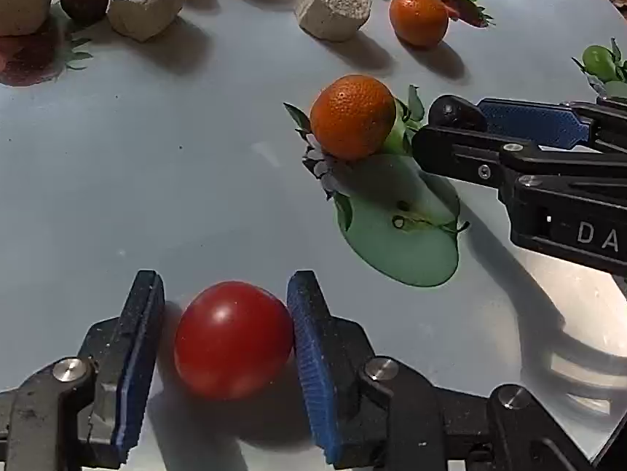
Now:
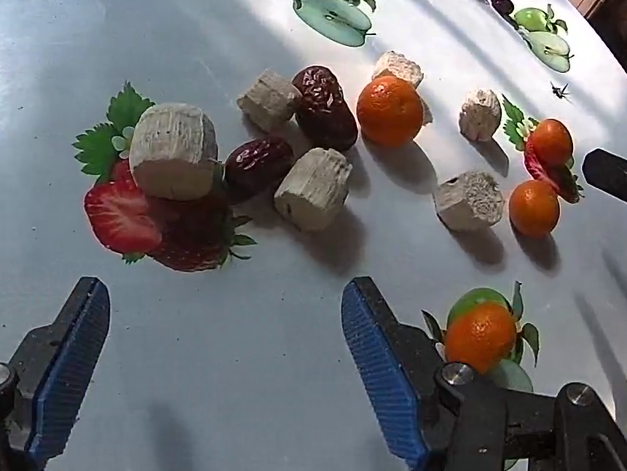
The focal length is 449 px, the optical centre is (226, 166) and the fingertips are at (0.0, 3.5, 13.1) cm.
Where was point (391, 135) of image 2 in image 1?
out of view
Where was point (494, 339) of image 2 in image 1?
[360, 100]
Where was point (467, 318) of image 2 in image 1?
[329, 91]
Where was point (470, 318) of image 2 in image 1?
[332, 89]
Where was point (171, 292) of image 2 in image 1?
[8, 103]
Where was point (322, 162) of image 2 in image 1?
out of view
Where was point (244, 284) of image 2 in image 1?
[79, 89]
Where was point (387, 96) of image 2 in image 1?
out of view
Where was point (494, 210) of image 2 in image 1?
[359, 8]
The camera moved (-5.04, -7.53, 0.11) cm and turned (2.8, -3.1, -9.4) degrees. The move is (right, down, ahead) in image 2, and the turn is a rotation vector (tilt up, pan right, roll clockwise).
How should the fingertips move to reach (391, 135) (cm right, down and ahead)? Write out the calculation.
Same point in image 1: out of view, so can't triangulate
Depth by eye ≈ 21.2 cm
Right of the camera ≈ 8.2 cm
Down from the camera ≈ -1.5 cm
Offset = (right, down, depth) − fingertips = (8.2, -1.5, 21.2) − (0.0, 3.5, 13.1) = (8.2, -5.0, 8.1) cm
Would the fingertips close on that exact spot? no
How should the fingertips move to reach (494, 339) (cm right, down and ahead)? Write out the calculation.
Same point in image 1: (360, 100)
Lens distortion: too large to triangulate
Depth by eye ≈ 14.5 cm
Right of the camera ≈ 10.7 cm
Down from the camera ≈ 6.9 cm
Offset = (right, down, depth) − fingertips = (10.7, 6.9, 14.5) − (0.0, 3.5, 13.1) = (10.7, 3.4, 1.4) cm
Would the fingertips close on that exact spot? no
